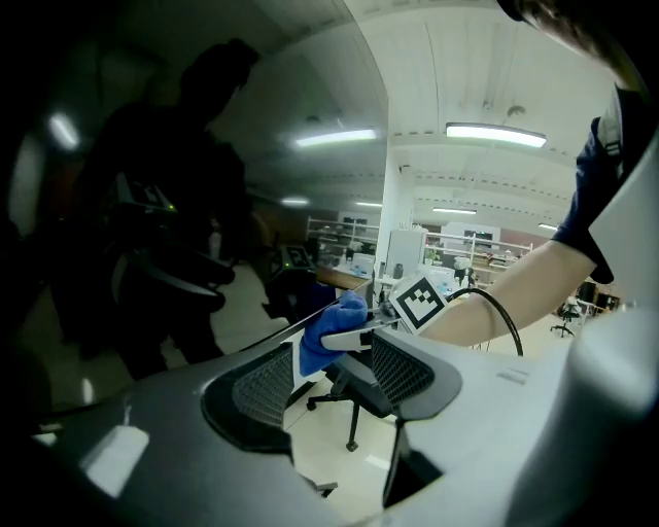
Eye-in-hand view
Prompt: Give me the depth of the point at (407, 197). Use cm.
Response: 280.4 centimeters

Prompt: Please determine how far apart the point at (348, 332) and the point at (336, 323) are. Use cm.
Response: 2.5 centimeters

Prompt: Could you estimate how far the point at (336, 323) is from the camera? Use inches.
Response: 9.0 inches

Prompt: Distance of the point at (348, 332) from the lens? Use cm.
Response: 21.3 centimeters

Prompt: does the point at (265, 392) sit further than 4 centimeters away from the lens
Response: yes

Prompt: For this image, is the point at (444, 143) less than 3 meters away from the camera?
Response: yes

